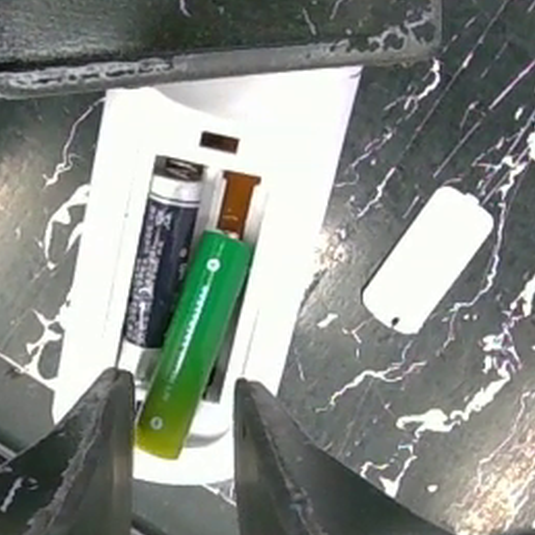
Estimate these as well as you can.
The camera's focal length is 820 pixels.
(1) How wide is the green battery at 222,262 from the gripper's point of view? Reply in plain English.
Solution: To fit around the green battery at 222,262, the fingers should spread 1.1 centimeters.
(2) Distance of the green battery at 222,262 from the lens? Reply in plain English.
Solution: The distance from the camera to the green battery at 222,262 is 14.9 centimeters.
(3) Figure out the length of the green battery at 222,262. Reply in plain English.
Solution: Judging from the image, the green battery at 222,262 is about 4.5 centimeters long.
